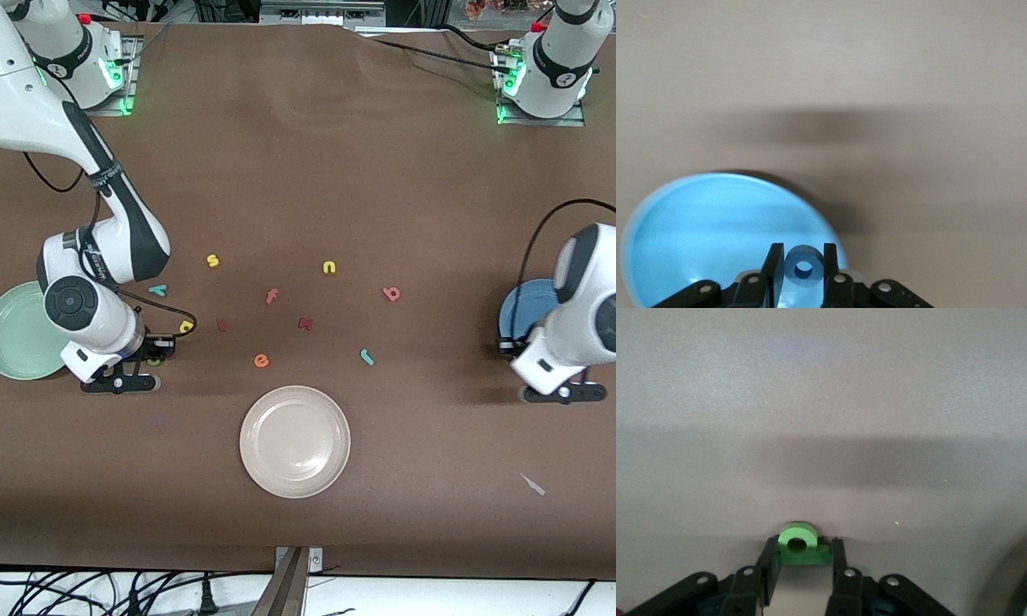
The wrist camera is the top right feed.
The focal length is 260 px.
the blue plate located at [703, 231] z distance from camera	240 mm
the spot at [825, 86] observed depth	214 mm
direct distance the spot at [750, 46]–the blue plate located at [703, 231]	168 mm
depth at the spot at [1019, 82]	211 mm
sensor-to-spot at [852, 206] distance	238 mm
